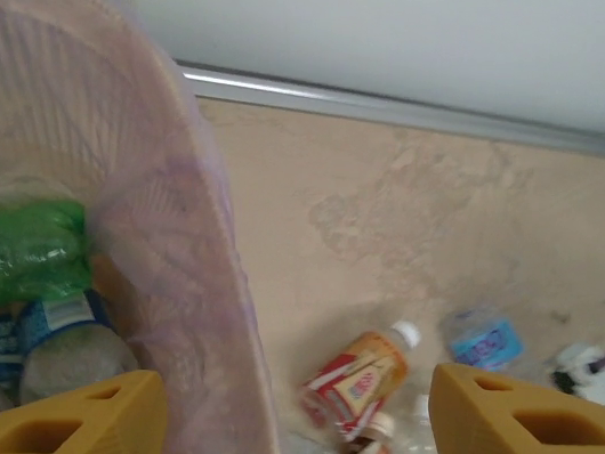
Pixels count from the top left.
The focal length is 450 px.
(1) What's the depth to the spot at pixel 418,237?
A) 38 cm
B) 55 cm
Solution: B) 55 cm
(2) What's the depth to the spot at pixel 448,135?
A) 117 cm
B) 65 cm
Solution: B) 65 cm
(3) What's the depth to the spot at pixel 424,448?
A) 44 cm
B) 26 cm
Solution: A) 44 cm
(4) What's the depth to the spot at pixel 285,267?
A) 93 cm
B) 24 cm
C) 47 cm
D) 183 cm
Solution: C) 47 cm
